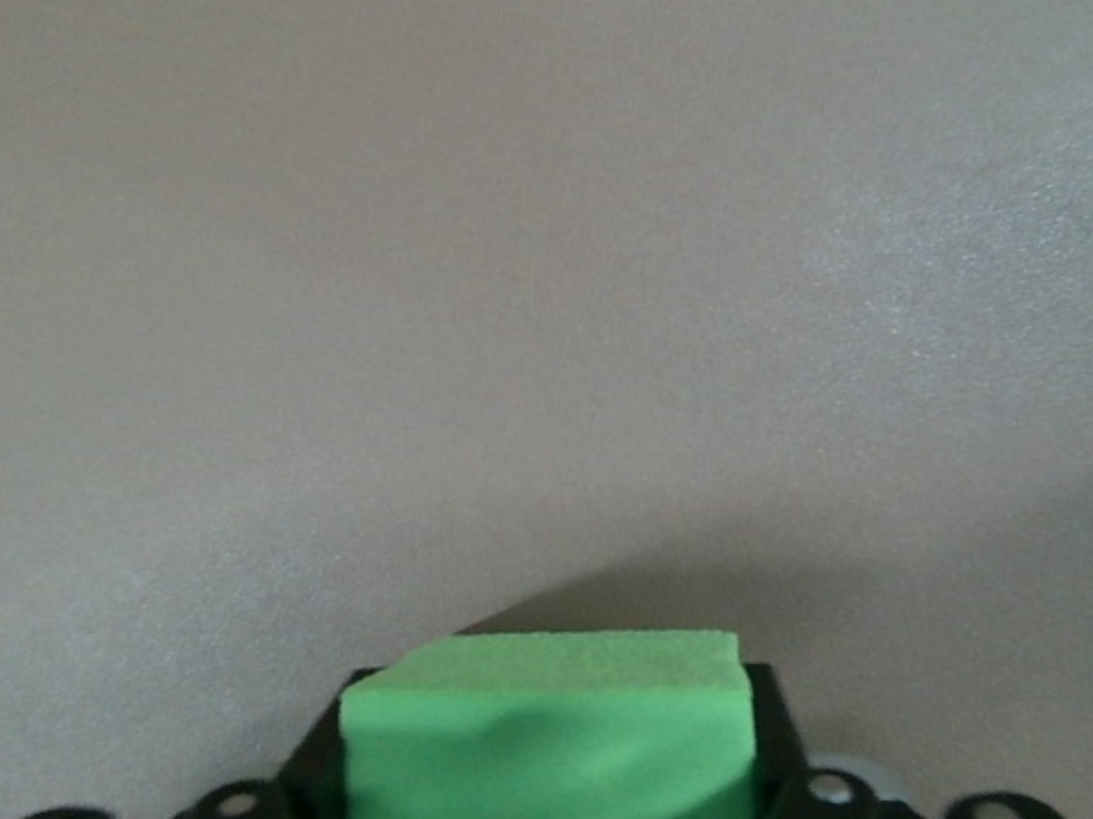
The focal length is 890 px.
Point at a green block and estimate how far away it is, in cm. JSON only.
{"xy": [541, 774], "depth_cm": 12.2}
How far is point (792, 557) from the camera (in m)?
0.181
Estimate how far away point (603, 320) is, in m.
0.189
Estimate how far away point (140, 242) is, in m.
0.201
